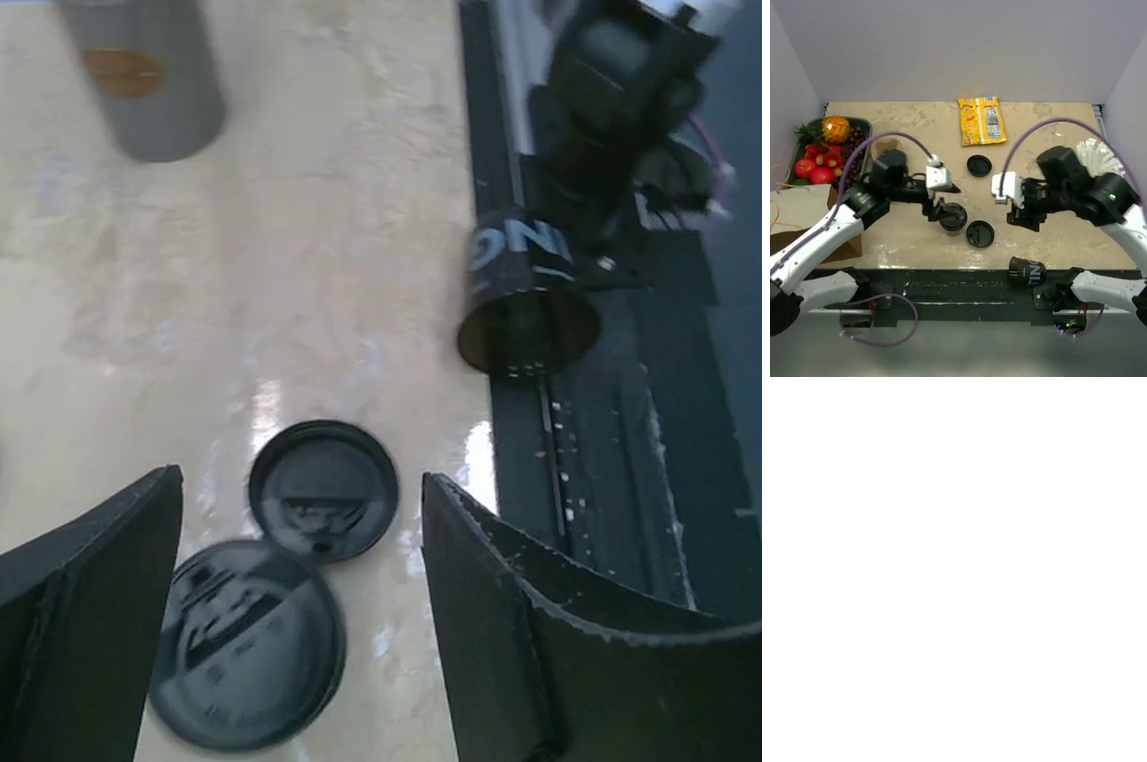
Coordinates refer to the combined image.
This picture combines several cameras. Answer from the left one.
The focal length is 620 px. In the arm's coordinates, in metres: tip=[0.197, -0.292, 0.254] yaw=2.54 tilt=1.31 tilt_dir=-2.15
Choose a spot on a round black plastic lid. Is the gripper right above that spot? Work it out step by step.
Round black plastic lid: pixel (246, 643)
Spot straight below the gripper: (347, 612)
Gap right in the image ≈ -0.038 m
Gap up in the image ≈ -0.025 m
Image right, in the arm's axes = (cos(yaw), sin(yaw)) = (cos(2.54), sin(2.54)) = (-0.824, 0.566)
Image up, in the arm's axes = (-sin(yaw), cos(yaw)) = (-0.566, -0.824)
Move = gap right · image right + gap up · image up = -0.038 · (-0.824, 0.566) + (-0.025) · (-0.566, -0.824) = (0.045, -0.001) m
New position = tip + move = (0.197, -0.292) + (0.045, -0.001) = (0.242, -0.293) m
Length of the move = √(0.045² + (-0.001)²) = 0.045 m
Lined up (within 0.02 m)? 0.045 ≥ 0.02, so no
